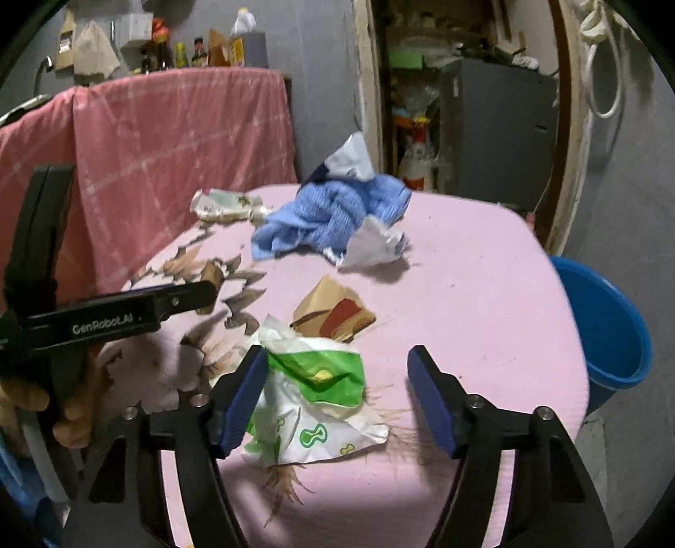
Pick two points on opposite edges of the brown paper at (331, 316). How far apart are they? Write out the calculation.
Real size: about 3.9 cm
Edge pixels: (307, 295), (353, 336)
Size in the image = sqrt((353 - 307)^2 + (336 - 295)^2) = 62 px
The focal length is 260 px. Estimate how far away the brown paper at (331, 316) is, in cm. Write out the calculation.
Distance from the camera = focal length * real size / size in the image = 260 * 3.9 / 62 = 16.4 cm
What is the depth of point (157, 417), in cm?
6.3
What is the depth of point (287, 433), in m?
0.112
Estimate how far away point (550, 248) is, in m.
0.734
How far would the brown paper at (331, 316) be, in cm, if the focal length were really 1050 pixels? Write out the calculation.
Distance from the camera = focal length * real size / size in the image = 1050 * 3.9 / 62 = 66.0 cm
